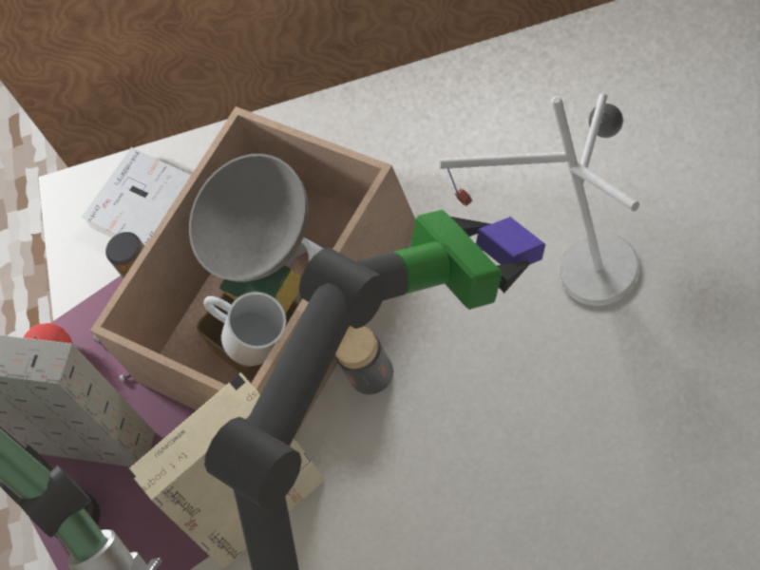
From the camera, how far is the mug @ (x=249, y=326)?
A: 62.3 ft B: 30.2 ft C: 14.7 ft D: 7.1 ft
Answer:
D: 7.1 ft
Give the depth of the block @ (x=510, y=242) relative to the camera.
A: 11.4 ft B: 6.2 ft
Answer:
B: 6.2 ft
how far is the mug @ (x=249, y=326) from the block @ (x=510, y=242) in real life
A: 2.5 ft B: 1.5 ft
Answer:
B: 1.5 ft
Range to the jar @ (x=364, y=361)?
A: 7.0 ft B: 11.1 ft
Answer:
A: 7.0 ft
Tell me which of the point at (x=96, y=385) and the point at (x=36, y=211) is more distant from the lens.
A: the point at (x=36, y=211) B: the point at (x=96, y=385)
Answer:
A: the point at (x=36, y=211)
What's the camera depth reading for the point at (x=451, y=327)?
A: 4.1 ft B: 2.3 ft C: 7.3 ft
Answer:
C: 7.3 ft
